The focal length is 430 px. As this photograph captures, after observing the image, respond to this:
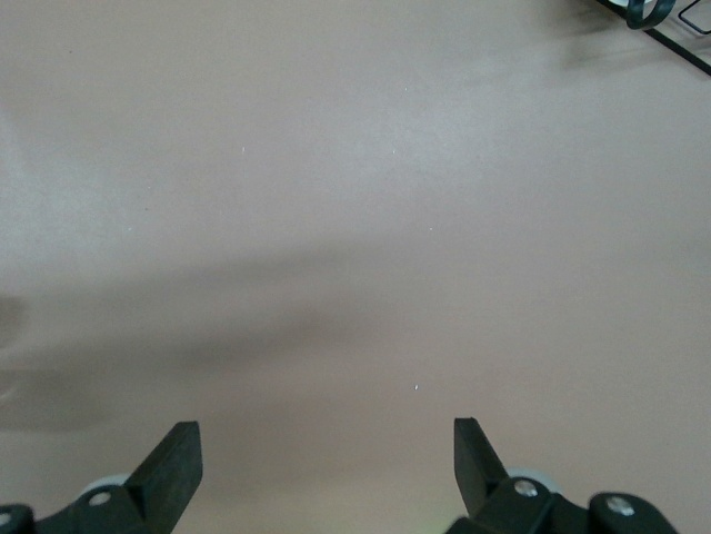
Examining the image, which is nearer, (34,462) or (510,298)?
(510,298)

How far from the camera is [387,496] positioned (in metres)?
0.649

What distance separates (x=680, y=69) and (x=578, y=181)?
0.182 m

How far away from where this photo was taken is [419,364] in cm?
61.1

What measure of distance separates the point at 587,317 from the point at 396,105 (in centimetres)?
39.1

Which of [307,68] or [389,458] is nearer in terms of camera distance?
[307,68]

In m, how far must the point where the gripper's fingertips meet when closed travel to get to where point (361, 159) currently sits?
0.448

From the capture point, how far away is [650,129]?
55.3 cm

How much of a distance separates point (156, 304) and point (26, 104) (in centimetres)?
30.6

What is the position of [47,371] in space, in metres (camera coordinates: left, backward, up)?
(0.451, -0.617, -0.148)

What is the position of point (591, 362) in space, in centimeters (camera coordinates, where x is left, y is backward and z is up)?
(-33.2, -60.8, -13.3)

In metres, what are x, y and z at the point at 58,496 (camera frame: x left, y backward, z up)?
(0.459, -0.653, -0.349)

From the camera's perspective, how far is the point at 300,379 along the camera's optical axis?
2.023ft

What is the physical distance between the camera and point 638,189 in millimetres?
566

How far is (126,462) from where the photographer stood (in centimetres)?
64.3

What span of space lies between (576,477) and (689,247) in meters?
0.369

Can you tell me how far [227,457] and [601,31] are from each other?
773mm

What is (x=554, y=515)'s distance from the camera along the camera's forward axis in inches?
3.85

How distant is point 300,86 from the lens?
54.7 centimetres

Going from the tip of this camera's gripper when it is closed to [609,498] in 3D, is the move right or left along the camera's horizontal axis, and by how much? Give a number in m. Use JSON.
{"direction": "right", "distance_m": 0.069}

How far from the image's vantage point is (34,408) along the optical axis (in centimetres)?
62.7

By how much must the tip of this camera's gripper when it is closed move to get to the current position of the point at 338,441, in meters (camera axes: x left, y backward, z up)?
(0.019, -0.469, -0.194)

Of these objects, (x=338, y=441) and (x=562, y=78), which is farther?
(x=338, y=441)

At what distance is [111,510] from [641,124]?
667 mm

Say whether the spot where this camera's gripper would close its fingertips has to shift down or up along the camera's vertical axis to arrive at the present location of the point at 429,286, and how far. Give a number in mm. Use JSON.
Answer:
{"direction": "up", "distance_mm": 35}
